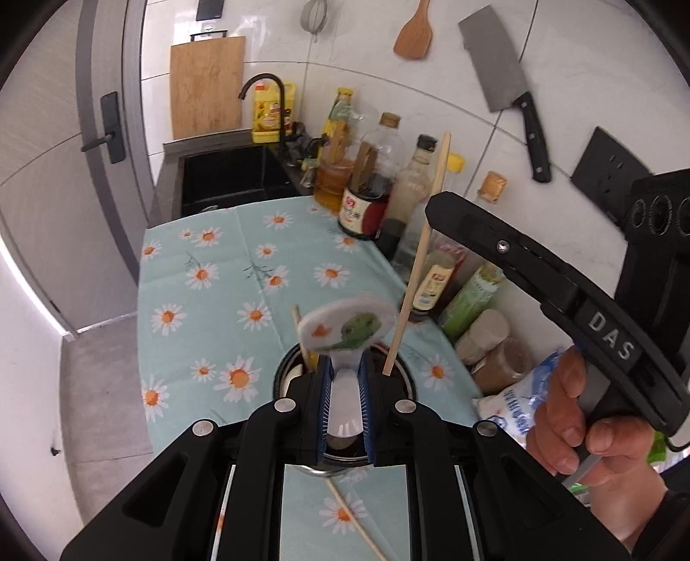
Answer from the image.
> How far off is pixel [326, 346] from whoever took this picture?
13.1 centimeters
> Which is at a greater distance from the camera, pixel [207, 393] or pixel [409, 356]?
Pixel [409, 356]
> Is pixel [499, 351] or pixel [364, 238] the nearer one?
Pixel [499, 351]
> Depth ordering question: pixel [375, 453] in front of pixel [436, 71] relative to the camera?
Yes
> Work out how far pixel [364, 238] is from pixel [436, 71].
37.4 centimeters
